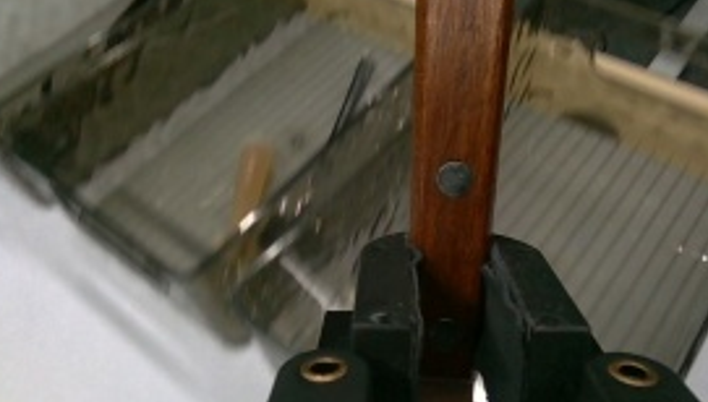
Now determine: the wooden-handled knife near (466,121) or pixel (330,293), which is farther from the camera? pixel (330,293)
